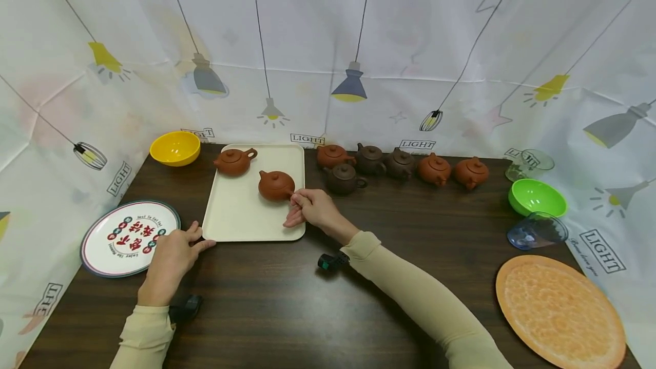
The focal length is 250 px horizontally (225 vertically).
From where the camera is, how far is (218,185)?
603 millimetres

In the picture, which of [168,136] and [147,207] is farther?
[168,136]

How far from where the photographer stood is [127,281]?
48.1cm

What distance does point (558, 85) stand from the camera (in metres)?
0.502

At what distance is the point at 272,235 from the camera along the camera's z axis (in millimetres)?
526

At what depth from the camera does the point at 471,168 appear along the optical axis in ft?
2.032

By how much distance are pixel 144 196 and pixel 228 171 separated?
8.72 inches

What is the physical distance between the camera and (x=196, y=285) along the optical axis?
0.465 m

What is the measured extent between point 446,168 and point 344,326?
1.458ft

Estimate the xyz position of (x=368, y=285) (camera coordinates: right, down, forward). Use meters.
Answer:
(0.076, 0.213, 0.480)

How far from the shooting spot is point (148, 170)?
65.0 cm

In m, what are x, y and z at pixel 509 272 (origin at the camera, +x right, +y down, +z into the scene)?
(0.357, 0.193, 0.509)

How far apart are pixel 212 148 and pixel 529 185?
79.4 centimetres

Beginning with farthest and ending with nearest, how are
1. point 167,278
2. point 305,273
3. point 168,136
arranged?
point 168,136, point 305,273, point 167,278

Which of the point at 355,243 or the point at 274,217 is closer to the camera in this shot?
the point at 355,243

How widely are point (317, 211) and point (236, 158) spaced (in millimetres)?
272

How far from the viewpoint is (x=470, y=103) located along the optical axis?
22.04 inches

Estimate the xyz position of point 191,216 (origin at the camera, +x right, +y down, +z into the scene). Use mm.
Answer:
(-307, 81, 557)

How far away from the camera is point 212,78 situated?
0.527 meters

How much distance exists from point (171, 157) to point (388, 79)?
1.815 feet

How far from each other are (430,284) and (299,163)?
428 millimetres

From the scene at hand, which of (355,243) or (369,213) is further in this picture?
(369,213)

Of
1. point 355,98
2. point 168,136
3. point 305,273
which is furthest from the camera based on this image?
point 168,136
